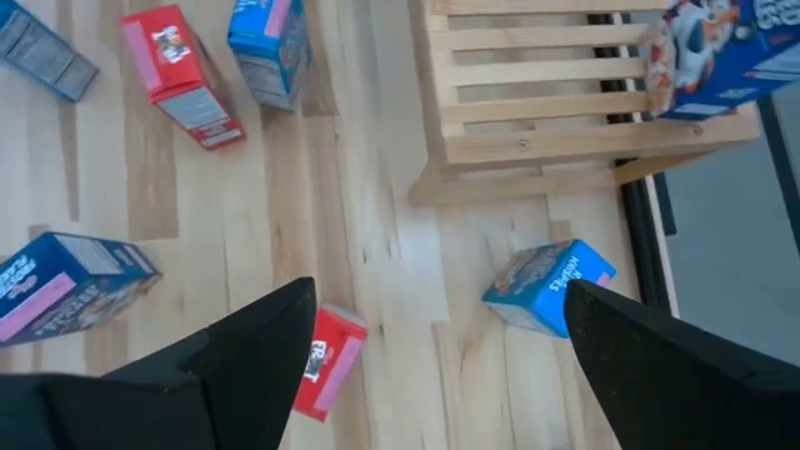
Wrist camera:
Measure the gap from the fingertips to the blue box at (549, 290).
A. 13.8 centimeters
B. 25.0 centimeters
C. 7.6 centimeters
B.
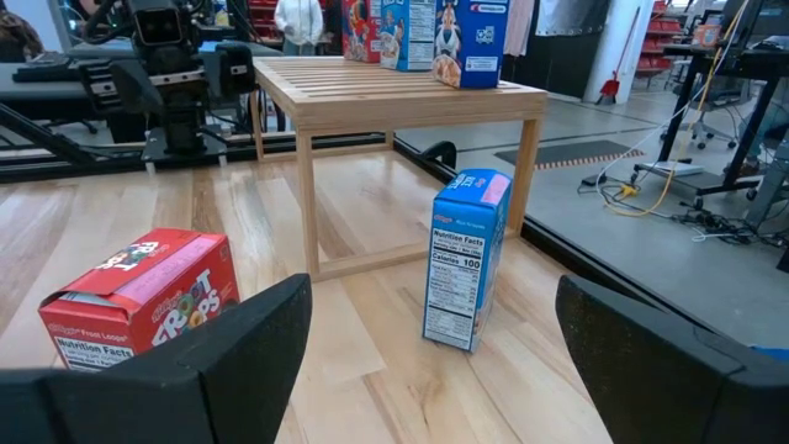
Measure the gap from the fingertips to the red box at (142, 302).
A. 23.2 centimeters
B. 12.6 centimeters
B.
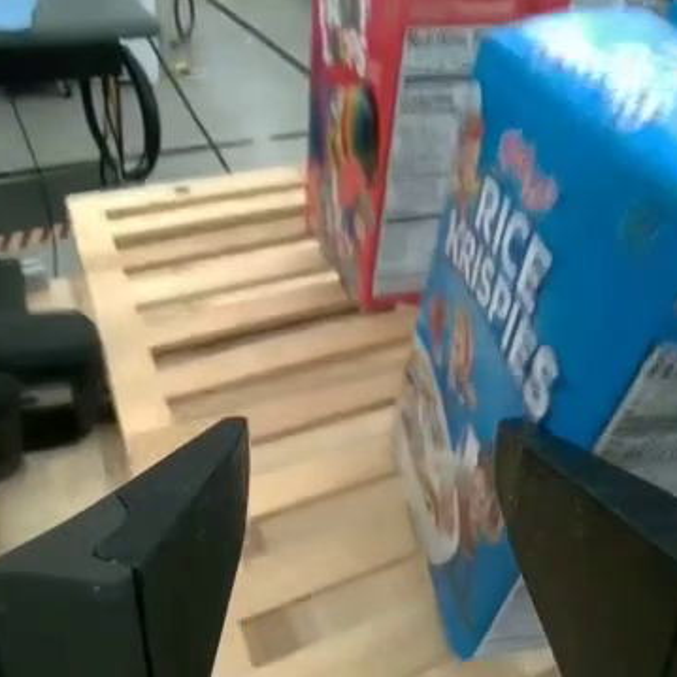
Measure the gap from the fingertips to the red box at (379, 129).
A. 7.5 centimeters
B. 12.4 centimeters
B.
